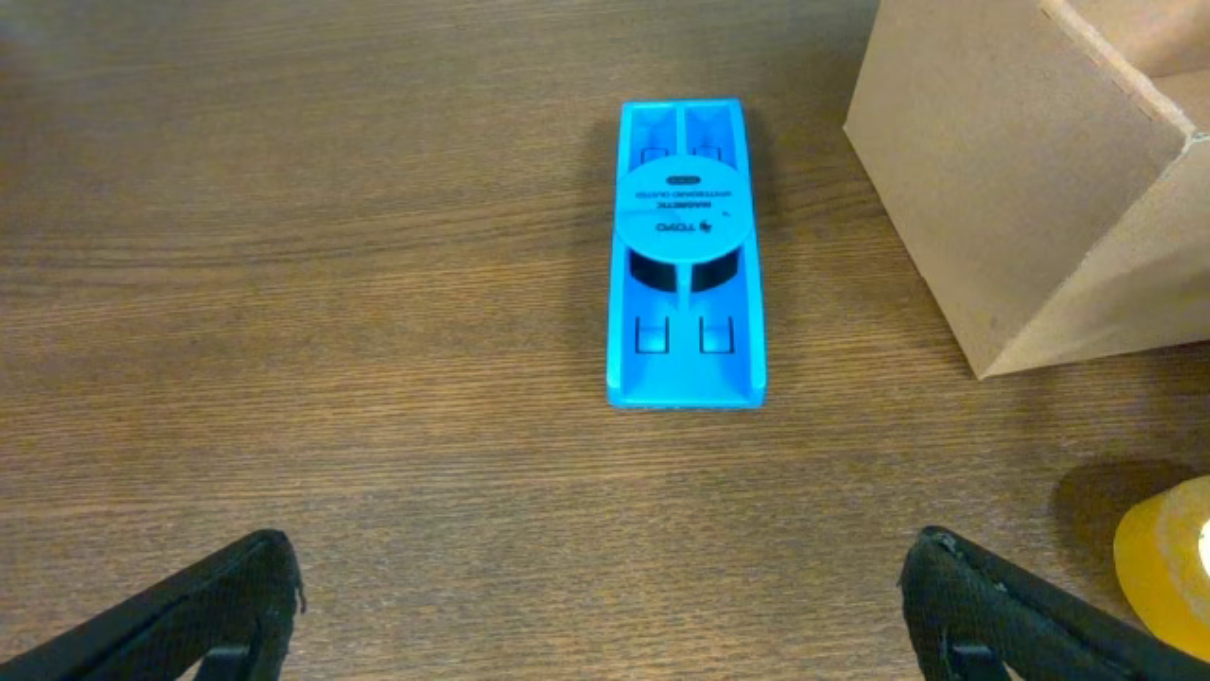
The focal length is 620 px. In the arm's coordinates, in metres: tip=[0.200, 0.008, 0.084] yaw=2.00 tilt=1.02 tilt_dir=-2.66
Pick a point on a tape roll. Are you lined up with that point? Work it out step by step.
Tape roll: at (1161, 541)
Spot straight below the gripper: (635, 637)
Gap right in the picture ≈ 0.142 m
Gap up in the picture ≈ 0.020 m
Picture right, in the arm's axes = (cos(yaw), sin(yaw)) = (cos(2.00), sin(2.00)) = (-0.416, 0.909)
Picture up, in the arm's axes = (-sin(yaw), cos(yaw)) = (-0.909, -0.416)
Move = gap right × picture right + gap up × picture up = 0.142 × (-0.416, 0.909) + 0.020 × (-0.909, -0.416) = (-0.077, 0.121) m
Goal = tip + move = (0.200, 0.008) + (-0.077, 0.121) = (0.123, 0.129) m
Length of the move = √((-0.077)² + 0.121²) = 0.143 m
Lined up (within 0.02 m)? 0.143 ≥ 0.02, so no
